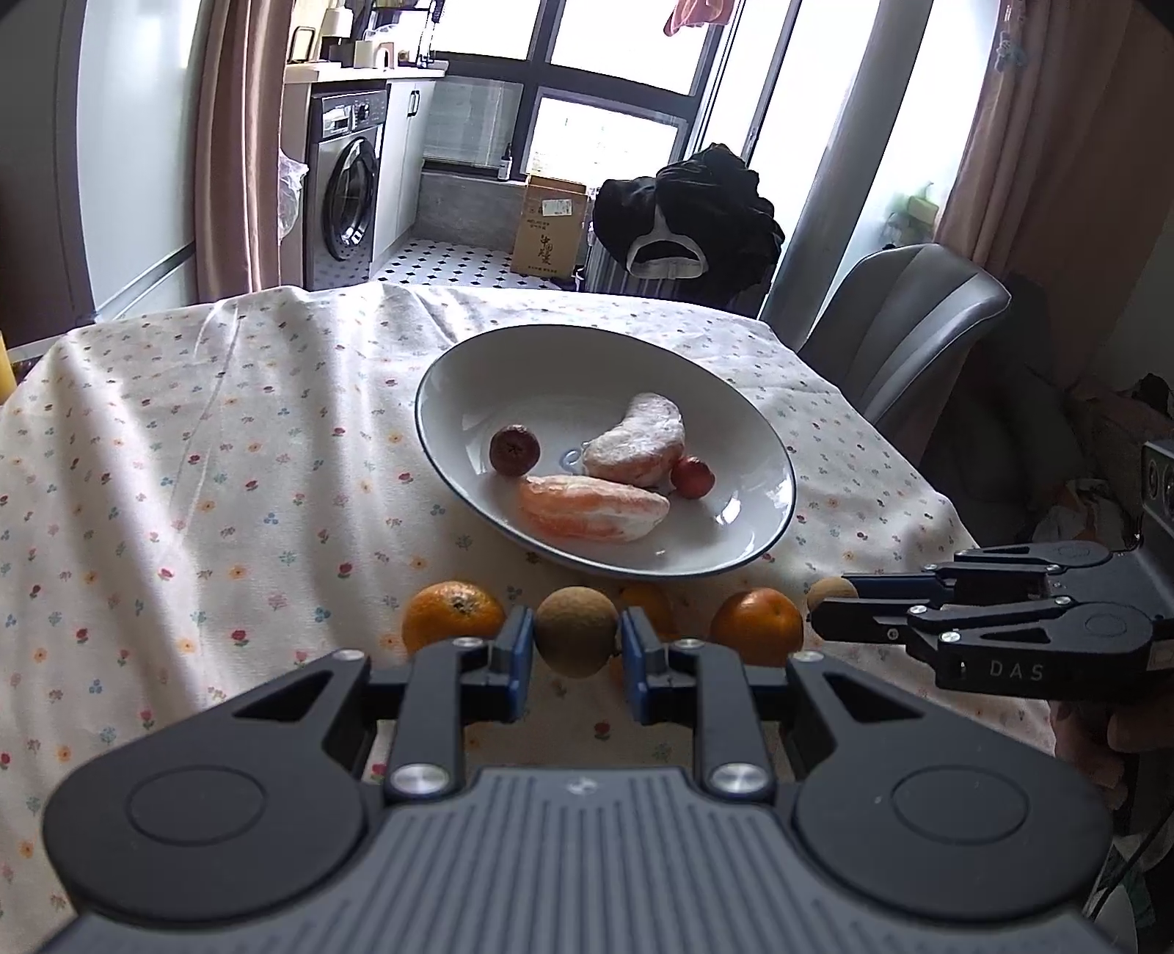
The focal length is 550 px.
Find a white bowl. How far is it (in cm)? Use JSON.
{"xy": [569, 382], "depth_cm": 34.5}
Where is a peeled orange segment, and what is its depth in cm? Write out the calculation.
Pixel: (585, 508)
Endpoints: (519, 500), (664, 516)
Span in the image = sqrt((664 - 519)^2 + (516 - 500)^2) = 146 px
Actual span ≈ 7.1 cm
Depth = focal length * actual span / span in the image = 550 * 7.1 / 146 = 26.7 cm
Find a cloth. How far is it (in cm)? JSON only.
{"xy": [226, 505], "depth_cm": 22.9}
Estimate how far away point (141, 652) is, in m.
0.159
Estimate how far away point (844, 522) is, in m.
0.332
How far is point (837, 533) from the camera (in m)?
0.323
